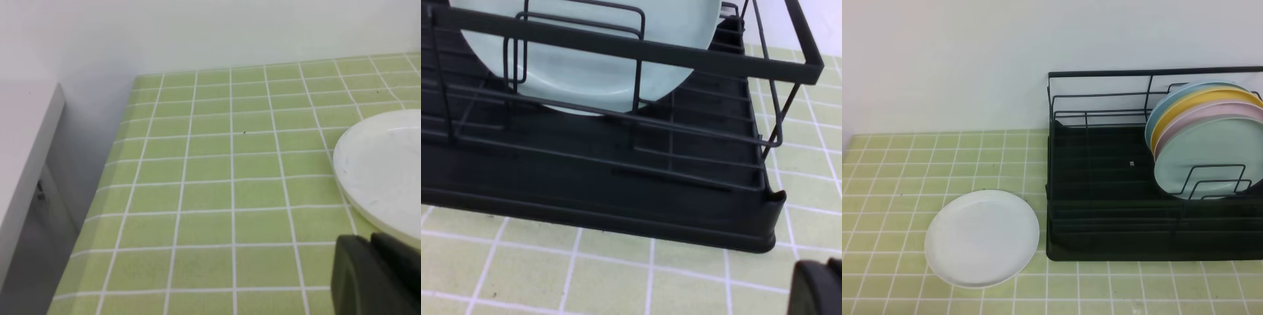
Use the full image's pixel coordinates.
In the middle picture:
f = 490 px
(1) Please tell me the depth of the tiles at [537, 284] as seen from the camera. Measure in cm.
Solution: 27.8
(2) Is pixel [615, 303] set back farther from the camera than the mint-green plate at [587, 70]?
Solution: No
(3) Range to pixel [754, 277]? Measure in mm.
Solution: 307
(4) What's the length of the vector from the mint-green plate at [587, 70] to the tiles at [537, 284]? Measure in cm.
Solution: 17.1
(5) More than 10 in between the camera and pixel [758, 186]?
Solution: Yes
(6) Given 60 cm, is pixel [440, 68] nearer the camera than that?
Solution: Yes
